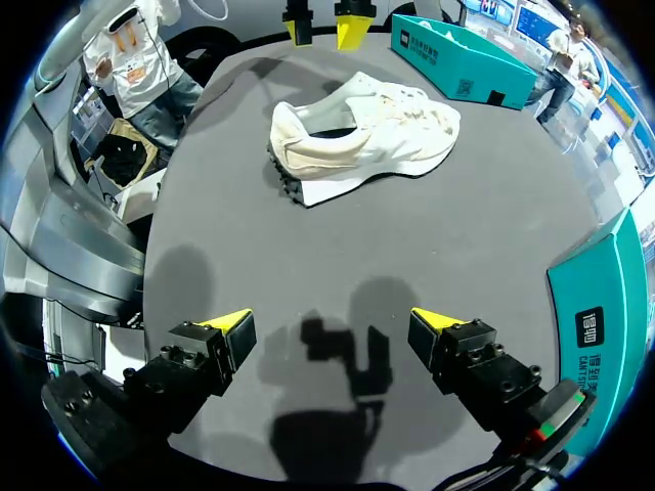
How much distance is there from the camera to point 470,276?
0.22m

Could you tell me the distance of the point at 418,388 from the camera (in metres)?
0.17

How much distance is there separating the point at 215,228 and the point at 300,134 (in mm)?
173

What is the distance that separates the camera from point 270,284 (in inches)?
9.14

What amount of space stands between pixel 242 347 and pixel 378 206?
8.68 inches

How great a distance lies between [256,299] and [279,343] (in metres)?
0.06

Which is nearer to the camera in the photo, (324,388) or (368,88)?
(324,388)

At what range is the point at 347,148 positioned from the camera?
0.678 feet

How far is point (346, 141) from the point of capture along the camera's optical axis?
0.665 ft

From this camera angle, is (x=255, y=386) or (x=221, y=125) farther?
(x=221, y=125)

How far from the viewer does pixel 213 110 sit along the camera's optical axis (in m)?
0.40

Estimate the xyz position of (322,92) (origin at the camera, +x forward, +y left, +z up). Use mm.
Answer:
(381, 20, 297)

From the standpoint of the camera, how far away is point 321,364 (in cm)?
19.4

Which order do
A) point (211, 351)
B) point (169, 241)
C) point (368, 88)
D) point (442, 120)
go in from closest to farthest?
point (211, 351) → point (368, 88) → point (442, 120) → point (169, 241)

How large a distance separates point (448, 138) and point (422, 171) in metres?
0.07

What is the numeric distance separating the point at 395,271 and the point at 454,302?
8.0 centimetres

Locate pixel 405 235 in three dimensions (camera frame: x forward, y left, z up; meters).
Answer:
(0.245, -0.086, 0.000)

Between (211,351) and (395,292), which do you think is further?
(395,292)

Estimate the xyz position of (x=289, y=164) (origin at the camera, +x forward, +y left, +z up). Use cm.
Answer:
(21.9, 4.6, 7.6)

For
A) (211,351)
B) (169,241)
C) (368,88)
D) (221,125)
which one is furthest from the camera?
(221,125)

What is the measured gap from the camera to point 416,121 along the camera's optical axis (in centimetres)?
22.1

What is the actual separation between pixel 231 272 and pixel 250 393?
146mm

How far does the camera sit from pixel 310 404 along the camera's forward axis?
176 mm
